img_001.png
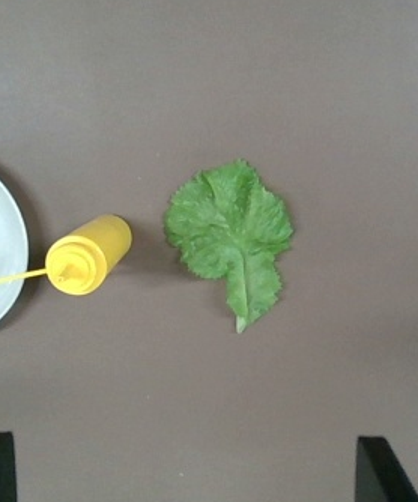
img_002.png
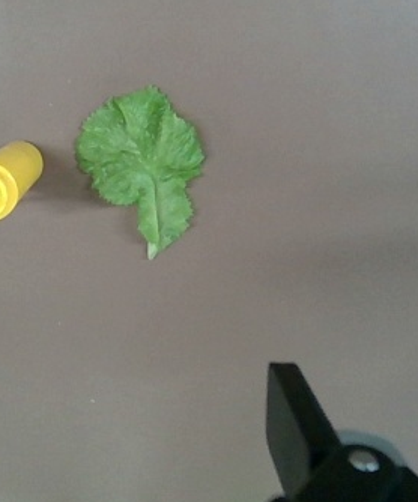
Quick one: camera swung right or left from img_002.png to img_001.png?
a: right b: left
b
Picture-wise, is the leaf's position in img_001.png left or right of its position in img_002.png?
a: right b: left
a
